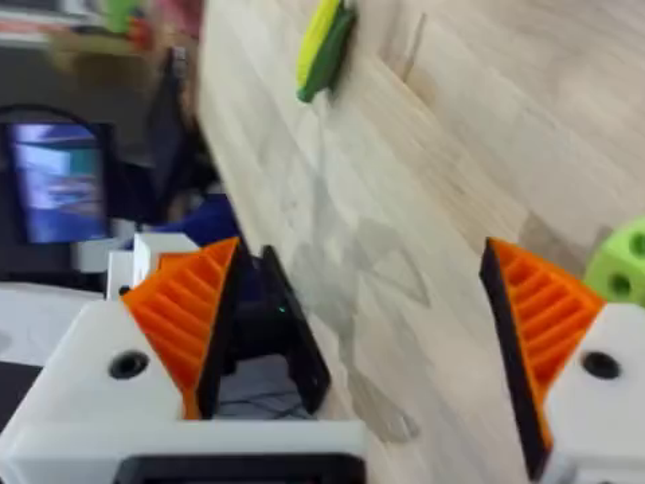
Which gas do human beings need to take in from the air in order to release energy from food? Human beings need to take in oxygen.
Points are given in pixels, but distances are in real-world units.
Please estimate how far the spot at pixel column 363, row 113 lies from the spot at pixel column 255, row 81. 28.1 centimeters
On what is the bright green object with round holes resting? The bright green object is resting on a light wooden surface.
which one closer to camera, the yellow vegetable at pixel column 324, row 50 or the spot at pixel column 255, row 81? The yellow vegetable at pixel column 324, row 50 is the nearer one.
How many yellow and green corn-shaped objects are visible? One.
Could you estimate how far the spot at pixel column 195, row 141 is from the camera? Roughly 103.0 centimeters.
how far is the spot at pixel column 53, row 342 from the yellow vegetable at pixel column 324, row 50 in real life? Approximately 30.3 centimeters.
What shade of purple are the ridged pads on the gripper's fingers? They are orange, not purple.
